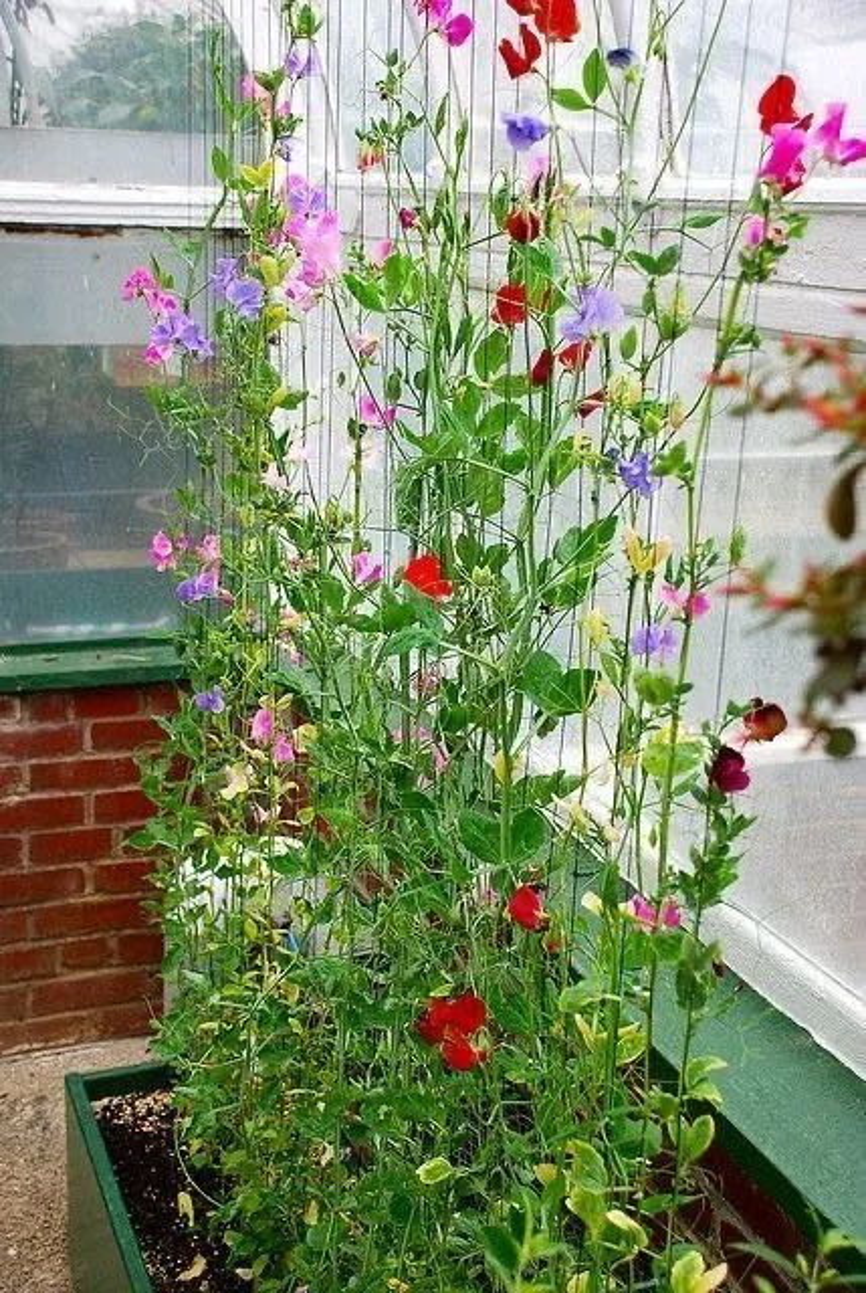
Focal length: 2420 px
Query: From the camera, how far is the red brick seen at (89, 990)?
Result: 394.1 centimetres
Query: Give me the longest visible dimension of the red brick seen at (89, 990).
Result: 20.0 centimetres
